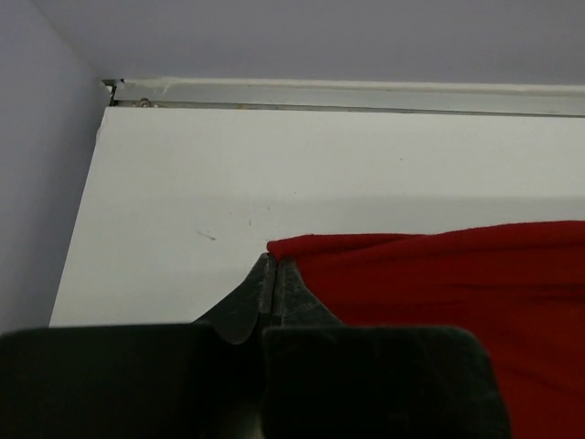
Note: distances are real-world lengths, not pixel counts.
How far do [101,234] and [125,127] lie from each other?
11.6 centimetres

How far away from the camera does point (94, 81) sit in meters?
0.398

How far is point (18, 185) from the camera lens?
12.24 inches

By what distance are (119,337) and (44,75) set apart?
0.398m

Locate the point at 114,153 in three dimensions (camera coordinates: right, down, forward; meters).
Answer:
(-0.182, -0.072, 0.358)

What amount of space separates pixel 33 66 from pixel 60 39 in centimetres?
4.9

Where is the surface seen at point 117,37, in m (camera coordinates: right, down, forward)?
(-0.173, -0.182, 0.345)

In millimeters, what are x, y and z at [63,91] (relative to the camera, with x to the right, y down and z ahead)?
(-232, -134, 354)

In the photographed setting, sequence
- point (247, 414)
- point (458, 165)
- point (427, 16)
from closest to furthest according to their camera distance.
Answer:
point (247, 414)
point (427, 16)
point (458, 165)

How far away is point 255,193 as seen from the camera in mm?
334

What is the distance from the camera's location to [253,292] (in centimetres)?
10.2

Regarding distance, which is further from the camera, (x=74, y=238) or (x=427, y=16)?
(x=74, y=238)

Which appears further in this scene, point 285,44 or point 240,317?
point 285,44

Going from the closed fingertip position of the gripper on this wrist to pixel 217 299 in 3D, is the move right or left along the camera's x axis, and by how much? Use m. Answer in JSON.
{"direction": "left", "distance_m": 0.060}

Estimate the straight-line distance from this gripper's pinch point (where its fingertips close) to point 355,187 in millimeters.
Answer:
197

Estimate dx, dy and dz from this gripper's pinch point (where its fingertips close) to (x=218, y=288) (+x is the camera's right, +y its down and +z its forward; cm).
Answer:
(-6.0, 3.8, 15.7)

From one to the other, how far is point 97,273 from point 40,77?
190 mm

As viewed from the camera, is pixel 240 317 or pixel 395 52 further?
pixel 395 52

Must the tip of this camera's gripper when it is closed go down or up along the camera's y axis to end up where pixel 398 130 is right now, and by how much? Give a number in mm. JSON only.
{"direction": "up", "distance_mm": 108}

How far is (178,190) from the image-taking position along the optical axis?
0.340 meters

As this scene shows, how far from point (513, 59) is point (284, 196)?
0.250 metres

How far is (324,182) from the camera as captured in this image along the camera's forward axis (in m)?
0.333

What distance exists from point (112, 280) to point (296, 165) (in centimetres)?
19.6

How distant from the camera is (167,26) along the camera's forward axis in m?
0.329

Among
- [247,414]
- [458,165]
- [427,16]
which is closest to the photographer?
[247,414]

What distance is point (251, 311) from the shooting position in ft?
0.290

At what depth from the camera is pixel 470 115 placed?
35.1 centimetres
